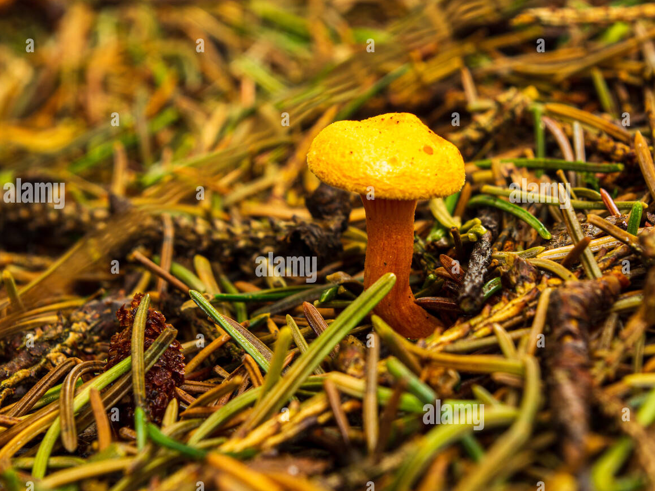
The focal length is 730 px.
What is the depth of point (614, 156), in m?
0.104
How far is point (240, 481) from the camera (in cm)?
6.9
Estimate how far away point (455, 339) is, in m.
0.083
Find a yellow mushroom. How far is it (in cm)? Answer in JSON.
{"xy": [389, 195], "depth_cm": 7.9}
